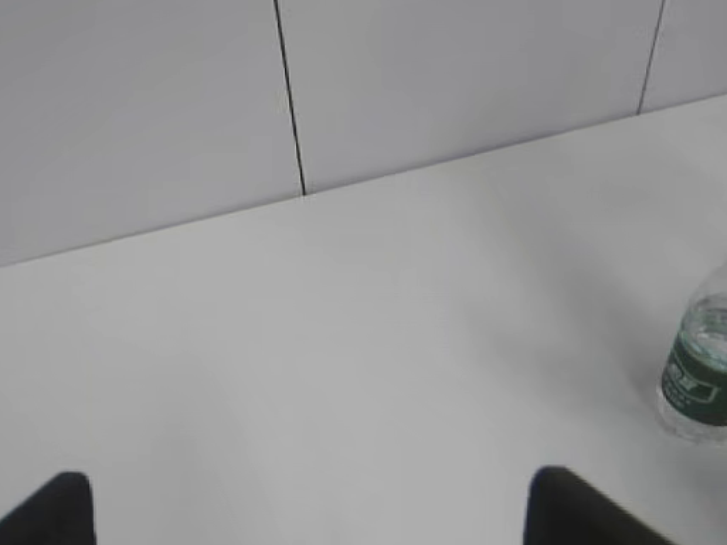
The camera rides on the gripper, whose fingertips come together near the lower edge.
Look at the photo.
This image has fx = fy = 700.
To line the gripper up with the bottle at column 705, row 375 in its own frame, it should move 25.7 cm to the right and 12.0 cm down.
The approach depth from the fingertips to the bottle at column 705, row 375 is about 30.6 cm.
